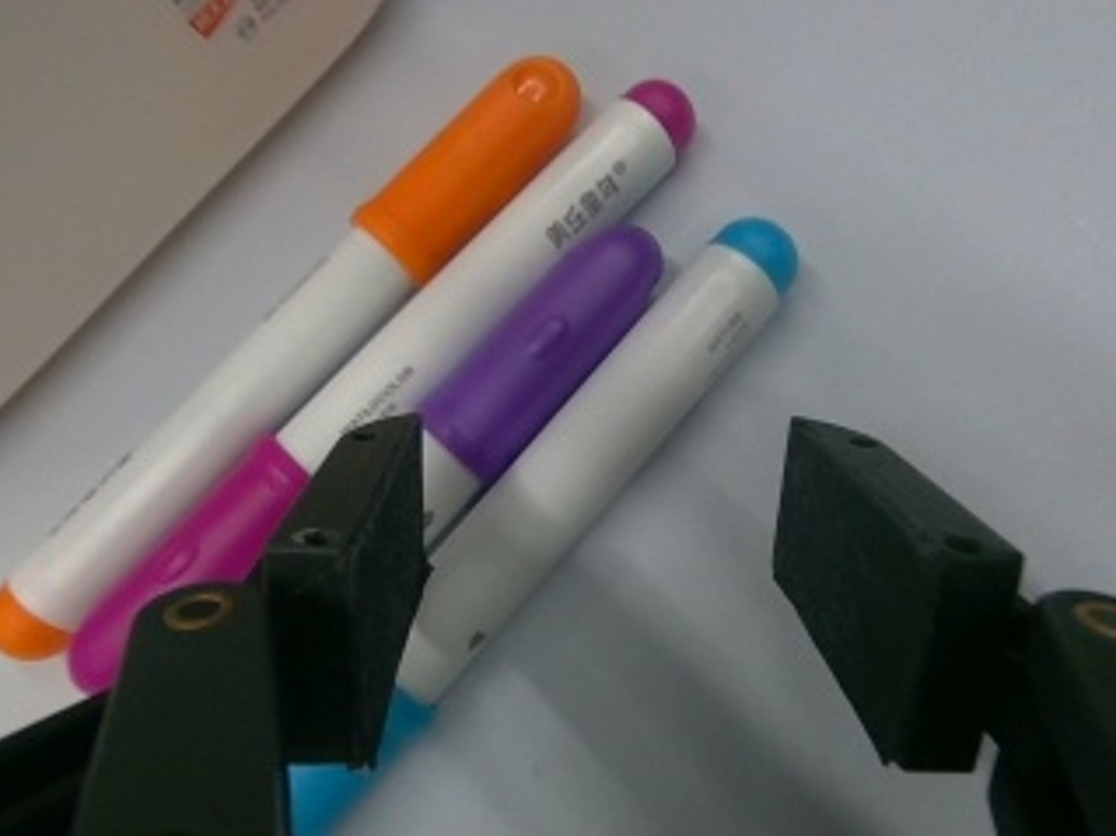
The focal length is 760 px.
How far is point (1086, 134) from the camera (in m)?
0.130
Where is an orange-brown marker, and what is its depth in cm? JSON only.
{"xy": [509, 127], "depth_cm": 13.3}
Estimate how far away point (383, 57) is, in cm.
15.9
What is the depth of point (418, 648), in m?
0.107
